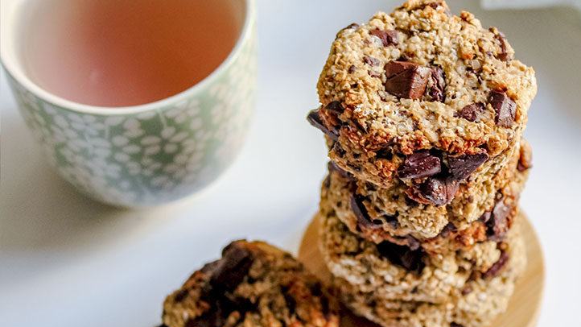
<question>distance from the point at (381, 148) to the chocolate chunk cookie at pixel (406, 263), in cm? Number only.</question>
<answer>7</answer>
<question>The chocolate chunk cookie at pixel (406, 263): more than 60 cm from the lens or not?</question>
<answer>no</answer>
<question>Estimate how far from the lens the cookie at pixel (428, 218) is. Measure in cm. Number only.</question>
<answer>39</answer>
<question>How far does the cookie at pixel (428, 218) sit from the point at (189, 113), in cm? Number only.</question>
<answer>11</answer>
